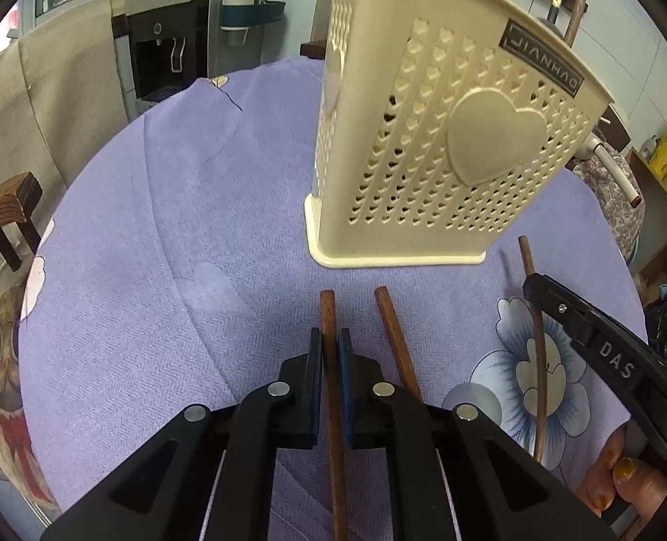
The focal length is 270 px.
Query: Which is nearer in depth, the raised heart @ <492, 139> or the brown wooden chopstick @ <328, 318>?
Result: The raised heart.
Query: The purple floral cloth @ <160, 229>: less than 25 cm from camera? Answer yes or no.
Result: Yes.
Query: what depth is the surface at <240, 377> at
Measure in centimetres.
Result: 11.7 cm.
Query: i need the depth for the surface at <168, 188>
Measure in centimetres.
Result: 17.0 cm.
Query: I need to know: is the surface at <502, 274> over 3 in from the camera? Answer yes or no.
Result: Yes.
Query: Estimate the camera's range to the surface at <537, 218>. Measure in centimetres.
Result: 23.8 cm.
